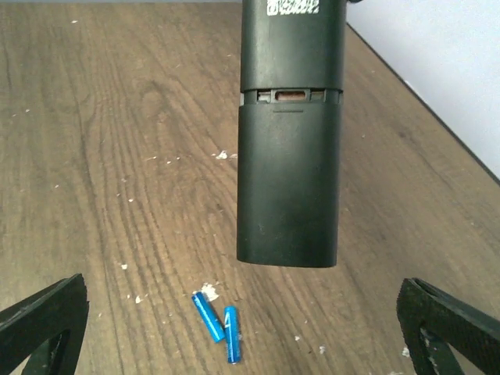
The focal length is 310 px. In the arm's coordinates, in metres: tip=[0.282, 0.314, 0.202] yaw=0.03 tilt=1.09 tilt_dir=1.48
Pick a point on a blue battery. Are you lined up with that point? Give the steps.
Blue battery: at (208, 316)
Where the gripper would land if lowered straight down: (199, 366)
Error right in the picture ≈ 0.002 m
Error up in the picture ≈ 0.036 m
Picture right, in the arm's axes = (cos(yaw), sin(yaw)) = (cos(0.03), sin(0.03)) = (1.000, 0.030)
Picture up, in the arm's axes = (-sin(yaw), cos(yaw)) = (-0.030, 1.000)
Move = error right × picture right + error up × picture up = 0.002 × (1.000, 0.030) + 0.036 × (-0.030, 1.000) = (0.001, 0.036) m
Target = tip + move = (0.282, 0.314) + (0.001, 0.036) = (0.283, 0.350) m
Length of the move = √(0.001² + 0.036²) = 0.036 m
Lined up (within 0.02 m)? 0.036 ≥ 0.02, so no
